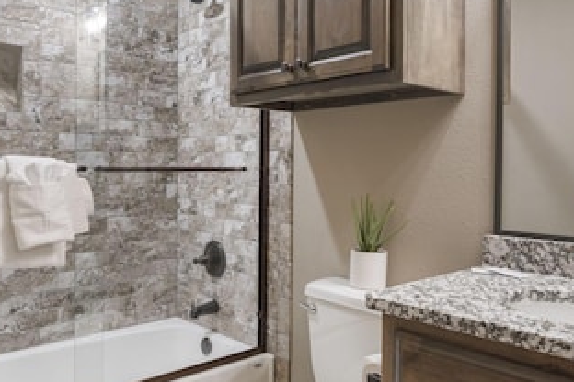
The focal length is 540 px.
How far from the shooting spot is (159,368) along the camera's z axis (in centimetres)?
248

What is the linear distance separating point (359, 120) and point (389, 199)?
0.32 metres

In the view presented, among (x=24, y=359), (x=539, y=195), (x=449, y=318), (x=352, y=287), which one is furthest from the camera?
(x=24, y=359)

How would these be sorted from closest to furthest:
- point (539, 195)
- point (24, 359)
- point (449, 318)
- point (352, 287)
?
point (449, 318), point (539, 195), point (352, 287), point (24, 359)

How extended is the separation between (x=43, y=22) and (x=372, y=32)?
6.07ft

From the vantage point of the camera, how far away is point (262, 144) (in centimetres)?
246

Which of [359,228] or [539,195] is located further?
[359,228]

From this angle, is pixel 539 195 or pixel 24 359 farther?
pixel 24 359

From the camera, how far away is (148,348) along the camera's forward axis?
8.73ft

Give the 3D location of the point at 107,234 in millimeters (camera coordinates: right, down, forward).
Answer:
(-902, 214, 2735)

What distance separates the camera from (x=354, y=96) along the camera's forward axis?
6.16 ft

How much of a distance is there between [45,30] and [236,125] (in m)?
1.04

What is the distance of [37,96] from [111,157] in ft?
1.46

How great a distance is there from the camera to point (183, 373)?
2225 millimetres

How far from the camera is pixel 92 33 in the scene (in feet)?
8.71

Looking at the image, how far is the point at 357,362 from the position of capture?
1.78 metres

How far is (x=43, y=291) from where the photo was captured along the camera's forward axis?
2636mm

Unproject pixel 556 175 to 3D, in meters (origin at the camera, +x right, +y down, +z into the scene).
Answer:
(0.78, -0.05, 1.52)

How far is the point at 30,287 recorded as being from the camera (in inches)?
102

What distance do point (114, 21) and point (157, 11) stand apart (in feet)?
0.70

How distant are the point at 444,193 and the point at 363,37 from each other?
603mm

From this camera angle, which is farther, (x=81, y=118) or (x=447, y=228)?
(x=81, y=118)

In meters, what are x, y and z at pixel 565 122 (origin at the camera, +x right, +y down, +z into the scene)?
(0.80, -0.20, 1.50)
